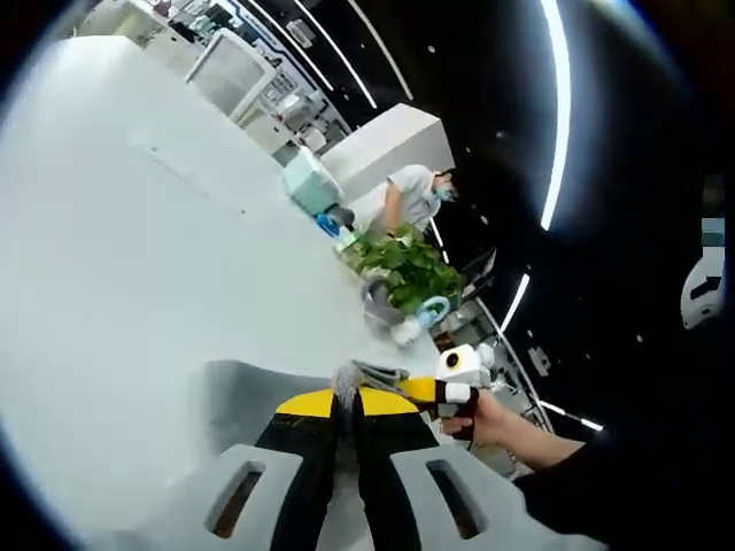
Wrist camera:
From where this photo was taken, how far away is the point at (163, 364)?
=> The camera is 130 mm from the point at (163, 364).
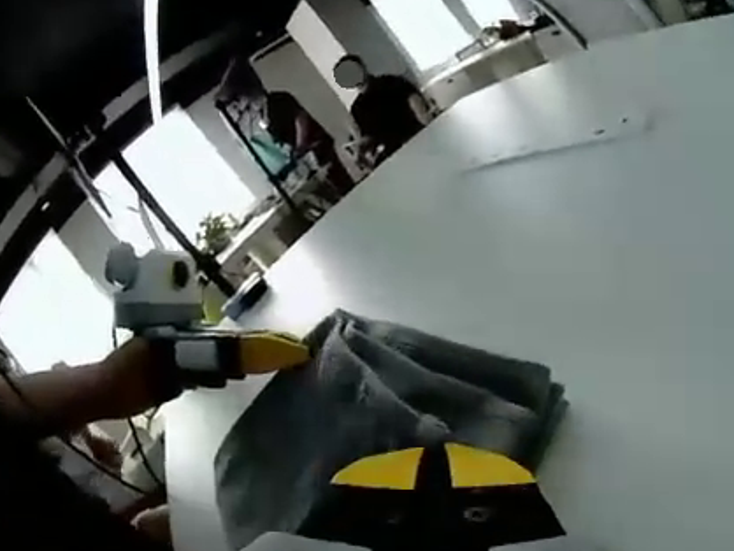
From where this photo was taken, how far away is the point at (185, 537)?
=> The camera is 252 mm from the point at (185, 537).
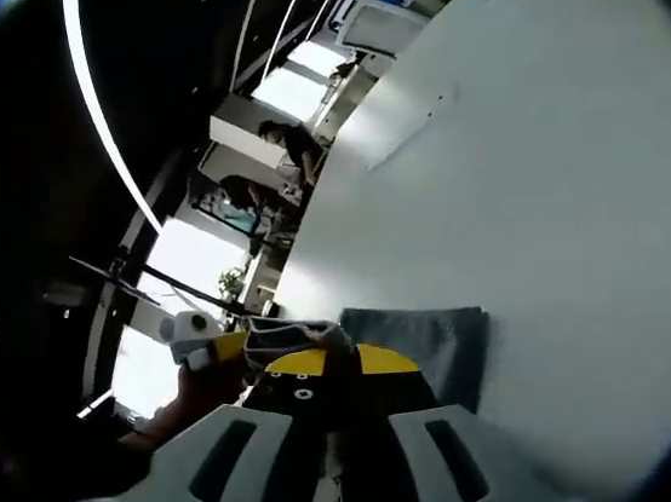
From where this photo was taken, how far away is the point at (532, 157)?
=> The camera is 147 mm from the point at (532, 157).
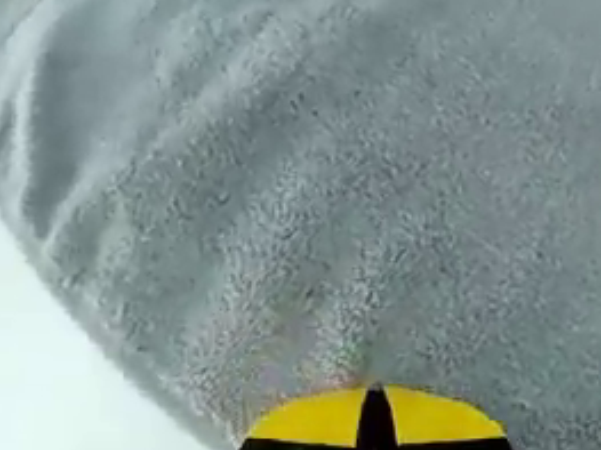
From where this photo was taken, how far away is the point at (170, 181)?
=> The camera is 154 mm from the point at (170, 181).
